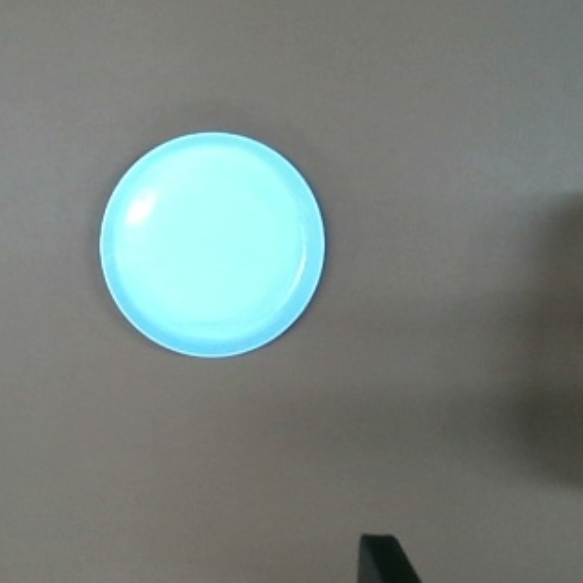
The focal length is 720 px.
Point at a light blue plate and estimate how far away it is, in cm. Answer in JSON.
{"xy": [213, 237], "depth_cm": 60.4}
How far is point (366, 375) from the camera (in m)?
0.616
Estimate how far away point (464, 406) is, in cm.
61.6
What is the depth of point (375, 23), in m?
0.591
